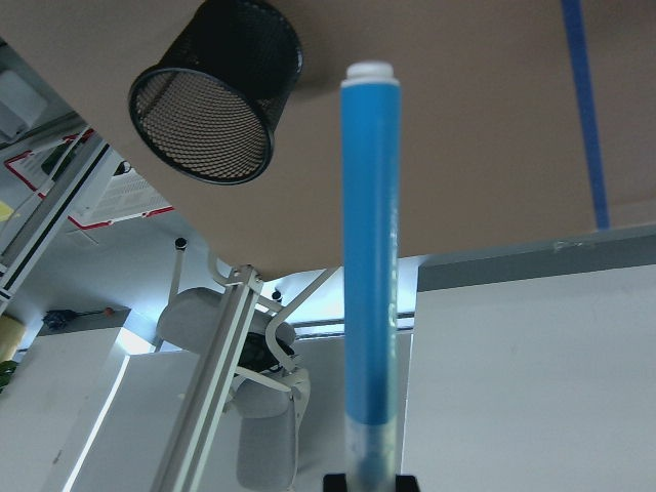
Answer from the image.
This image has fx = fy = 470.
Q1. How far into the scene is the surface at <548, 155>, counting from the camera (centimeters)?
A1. Looks like 37.6 centimeters.

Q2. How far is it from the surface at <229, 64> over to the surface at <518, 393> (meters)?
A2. Estimated: 1.532 meters.

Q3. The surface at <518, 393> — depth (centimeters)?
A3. 152.5 centimeters.

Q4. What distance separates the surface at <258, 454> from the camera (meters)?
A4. I'd say 1.734 meters.

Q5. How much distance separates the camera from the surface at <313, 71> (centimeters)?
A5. The depth is 35.9 centimeters.

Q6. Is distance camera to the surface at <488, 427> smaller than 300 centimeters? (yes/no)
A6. Yes

